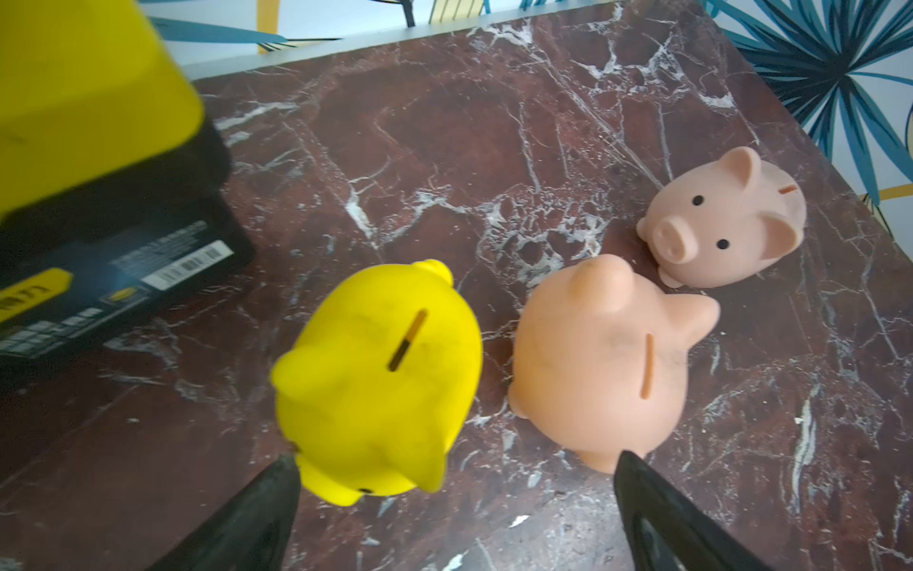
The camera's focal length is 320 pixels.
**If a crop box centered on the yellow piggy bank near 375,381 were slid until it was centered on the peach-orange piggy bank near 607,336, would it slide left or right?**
Right.

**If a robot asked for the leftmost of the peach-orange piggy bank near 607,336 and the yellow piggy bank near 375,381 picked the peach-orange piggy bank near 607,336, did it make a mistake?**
Yes.

